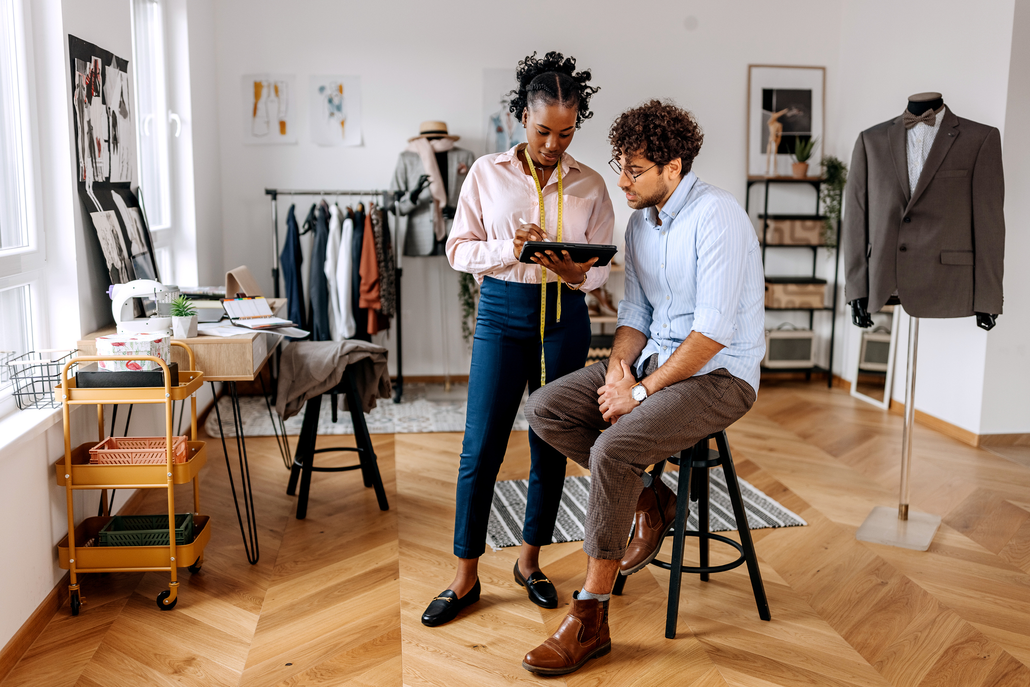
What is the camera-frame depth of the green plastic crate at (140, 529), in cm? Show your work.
Edge pixels: (99, 531), (194, 528)
Real span across the line of sight ≈ 27.2 cm
Span in the image = sqrt((194 - 99)^2 + (531 - 528)^2) = 95 px
Focal length ≈ 820 px
Depth = focal length * real span / span in the image = 820 * 27.2 / 95 = 234.8 cm
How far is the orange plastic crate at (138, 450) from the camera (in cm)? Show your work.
Edge pixels: (88, 452), (187, 450)
Real span across the line of sight ≈ 27.4 cm
Span in the image = sqrt((187 - 88)^2 + (452 - 450)^2) = 99 px
Depth = focal length * real span / span in the image = 820 * 27.4 / 99 = 226.9 cm
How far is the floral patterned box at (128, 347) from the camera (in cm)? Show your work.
Edge pixels: (97, 354), (169, 351)
Real span across the line of sight ≈ 19.7 cm
Span in the image = sqrt((169 - 97)^2 + (354 - 351)^2) = 72 px
Depth = focal length * real span / span in the image = 820 * 19.7 / 72 = 224.4 cm
